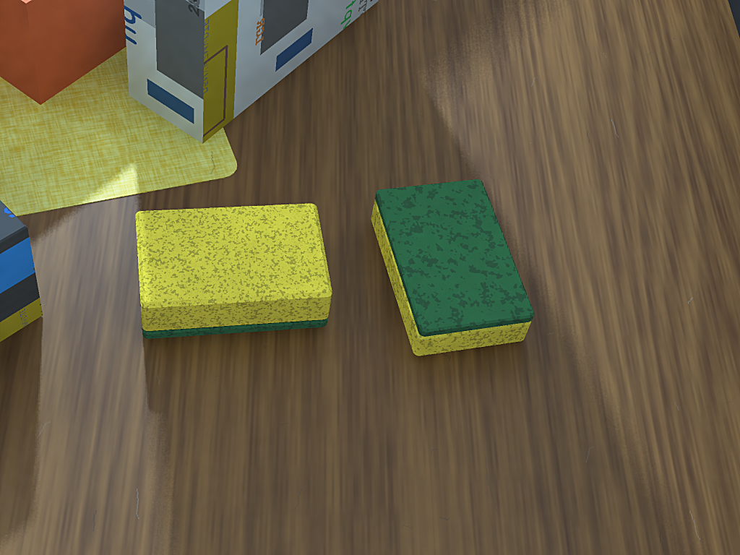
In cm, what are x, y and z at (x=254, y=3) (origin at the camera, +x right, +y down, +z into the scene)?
(-6.3, -14.9, 62.5)

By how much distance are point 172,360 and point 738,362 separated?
30.1cm

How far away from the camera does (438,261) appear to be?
603mm

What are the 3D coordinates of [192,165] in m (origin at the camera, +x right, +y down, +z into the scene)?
(-0.101, -0.063, 0.654)

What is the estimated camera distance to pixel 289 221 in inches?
23.64

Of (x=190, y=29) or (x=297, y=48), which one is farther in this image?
(x=297, y=48)

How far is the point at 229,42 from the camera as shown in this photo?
625mm

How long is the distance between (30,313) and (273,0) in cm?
21.8

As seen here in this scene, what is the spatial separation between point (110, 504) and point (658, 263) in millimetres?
330

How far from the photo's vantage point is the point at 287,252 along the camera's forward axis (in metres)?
0.588

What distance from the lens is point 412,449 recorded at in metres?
0.563

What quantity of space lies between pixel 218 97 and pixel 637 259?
0.255 metres

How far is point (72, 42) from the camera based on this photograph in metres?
0.659

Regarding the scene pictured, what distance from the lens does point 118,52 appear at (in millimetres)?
701

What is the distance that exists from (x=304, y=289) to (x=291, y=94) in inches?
6.74

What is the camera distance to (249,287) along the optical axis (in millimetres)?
572

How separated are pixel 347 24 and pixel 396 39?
0.033 m

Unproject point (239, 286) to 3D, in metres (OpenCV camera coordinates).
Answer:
(-0.065, 0.004, 0.571)

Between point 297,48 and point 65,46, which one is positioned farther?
point 297,48

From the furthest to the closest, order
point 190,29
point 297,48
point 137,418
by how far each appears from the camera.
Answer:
point 297,48 → point 190,29 → point 137,418

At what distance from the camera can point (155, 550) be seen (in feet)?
1.692

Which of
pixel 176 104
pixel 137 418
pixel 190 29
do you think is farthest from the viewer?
pixel 176 104
